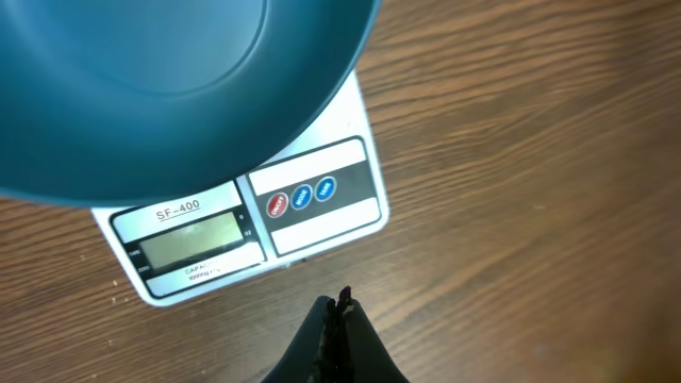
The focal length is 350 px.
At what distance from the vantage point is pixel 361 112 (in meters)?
0.19

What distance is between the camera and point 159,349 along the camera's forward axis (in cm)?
21.5

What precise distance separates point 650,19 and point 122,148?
33.6 centimetres

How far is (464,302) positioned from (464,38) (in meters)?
0.18

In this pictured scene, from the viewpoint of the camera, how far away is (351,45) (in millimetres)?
109

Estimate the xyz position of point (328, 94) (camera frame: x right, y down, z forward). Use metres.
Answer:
(-0.004, -0.031, 0.109)

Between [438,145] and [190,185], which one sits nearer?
[190,185]

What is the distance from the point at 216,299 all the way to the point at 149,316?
41 millimetres

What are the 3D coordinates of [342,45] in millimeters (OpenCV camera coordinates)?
(0, -49, 114)

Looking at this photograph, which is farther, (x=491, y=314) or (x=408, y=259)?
(x=491, y=314)

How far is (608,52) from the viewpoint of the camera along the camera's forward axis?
23.9 cm

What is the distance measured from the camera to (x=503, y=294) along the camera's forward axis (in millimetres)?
259

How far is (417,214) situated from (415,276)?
4.4 centimetres

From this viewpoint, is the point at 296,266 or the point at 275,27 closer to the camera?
the point at 275,27

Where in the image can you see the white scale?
[351,230]

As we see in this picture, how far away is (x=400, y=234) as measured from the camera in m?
0.23

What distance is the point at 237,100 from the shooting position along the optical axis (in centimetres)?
14.6

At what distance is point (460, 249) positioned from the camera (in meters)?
0.24
